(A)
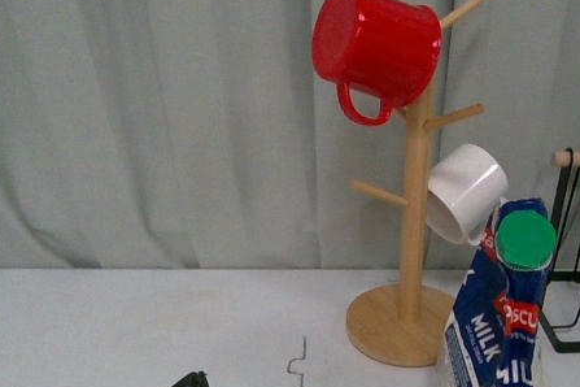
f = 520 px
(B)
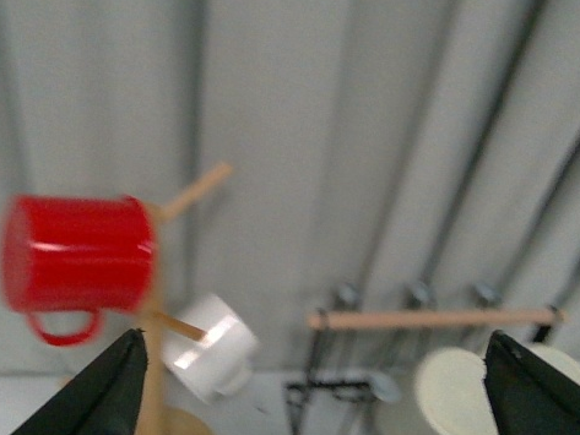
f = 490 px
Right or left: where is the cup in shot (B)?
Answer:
left
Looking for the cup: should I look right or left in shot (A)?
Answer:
right
